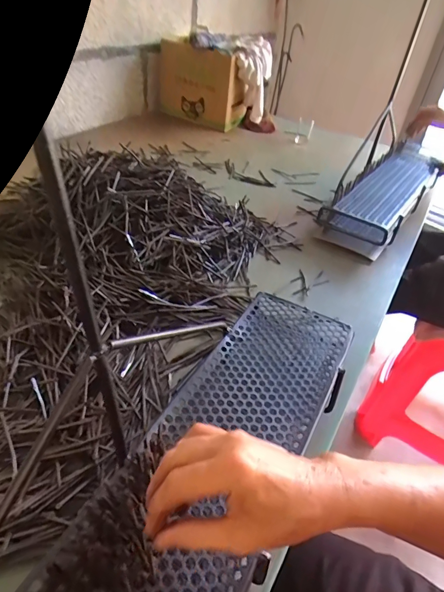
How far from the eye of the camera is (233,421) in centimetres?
50.4

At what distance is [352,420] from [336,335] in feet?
2.911

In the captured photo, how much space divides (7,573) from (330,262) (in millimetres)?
717

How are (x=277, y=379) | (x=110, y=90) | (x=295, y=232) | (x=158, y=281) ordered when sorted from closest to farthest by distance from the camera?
(x=277, y=379)
(x=158, y=281)
(x=295, y=232)
(x=110, y=90)

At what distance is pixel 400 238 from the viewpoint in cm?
91.3

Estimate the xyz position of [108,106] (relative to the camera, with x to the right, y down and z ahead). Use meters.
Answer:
(-0.392, -0.652, 1.352)

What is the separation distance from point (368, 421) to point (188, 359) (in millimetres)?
882

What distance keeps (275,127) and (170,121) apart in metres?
0.411

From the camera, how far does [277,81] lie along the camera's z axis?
7.108 feet

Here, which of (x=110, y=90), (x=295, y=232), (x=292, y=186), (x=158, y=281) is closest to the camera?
(x=158, y=281)

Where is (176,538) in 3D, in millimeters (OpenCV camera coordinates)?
(-30, 159, 257)

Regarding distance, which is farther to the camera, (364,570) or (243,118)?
(243,118)

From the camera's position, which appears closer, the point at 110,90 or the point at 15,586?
the point at 15,586

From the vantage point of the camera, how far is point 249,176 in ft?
3.810

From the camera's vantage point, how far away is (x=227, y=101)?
1.433 m

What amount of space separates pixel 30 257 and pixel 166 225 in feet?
0.840

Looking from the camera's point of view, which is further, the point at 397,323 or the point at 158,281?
the point at 397,323

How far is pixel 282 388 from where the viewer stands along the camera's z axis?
0.555 m

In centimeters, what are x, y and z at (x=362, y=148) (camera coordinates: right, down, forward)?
(46.1, -48.4, 128.6)

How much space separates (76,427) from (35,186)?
525mm

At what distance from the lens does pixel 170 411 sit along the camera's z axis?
50.7 cm

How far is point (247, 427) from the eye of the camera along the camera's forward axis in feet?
1.645

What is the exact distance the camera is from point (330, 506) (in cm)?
25.6
